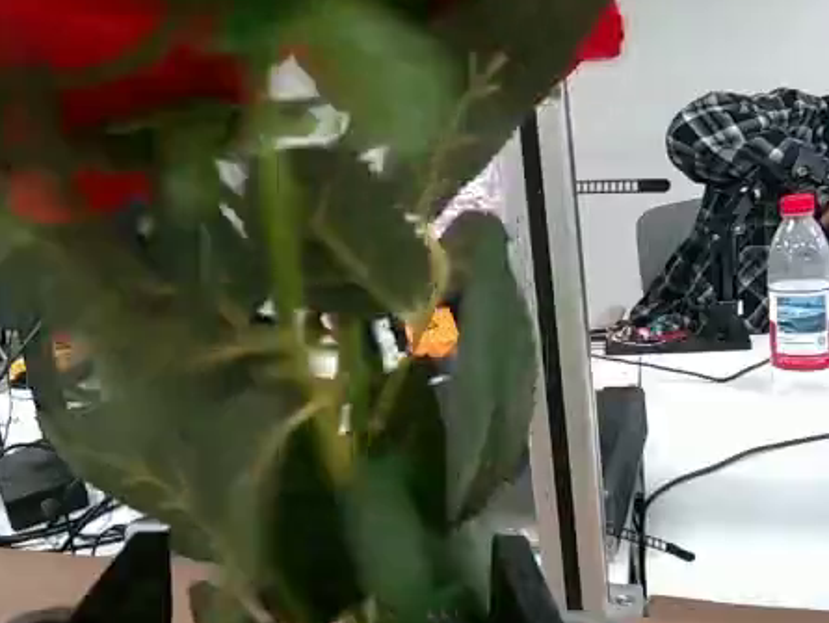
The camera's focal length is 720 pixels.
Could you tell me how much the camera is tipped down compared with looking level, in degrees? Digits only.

11

